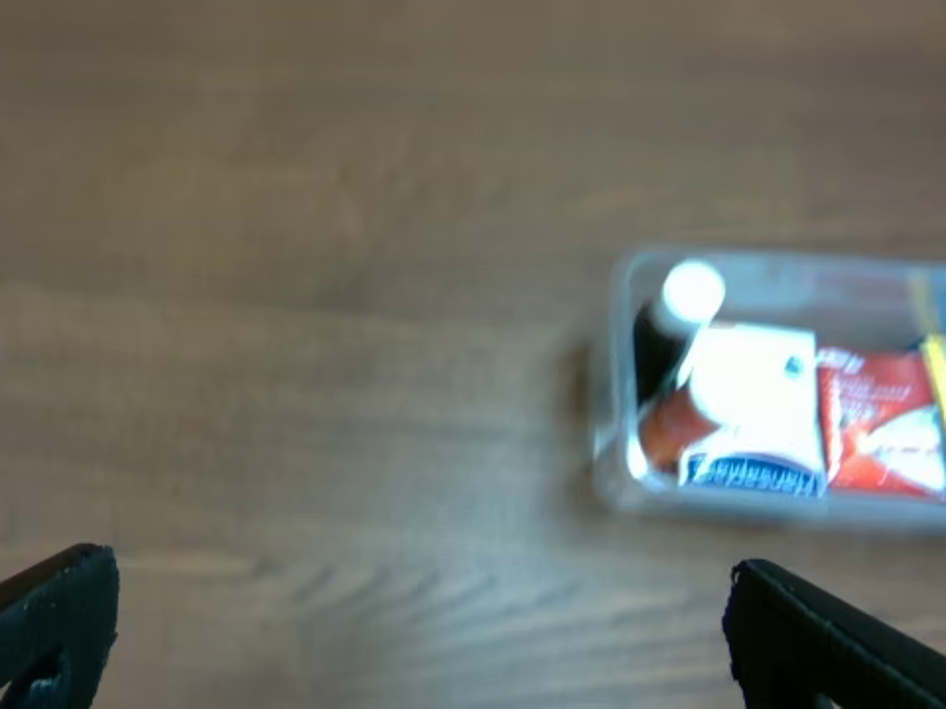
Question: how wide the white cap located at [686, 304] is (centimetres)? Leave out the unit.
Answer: 2.9

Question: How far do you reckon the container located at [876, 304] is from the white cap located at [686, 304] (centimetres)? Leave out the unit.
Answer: 14.7

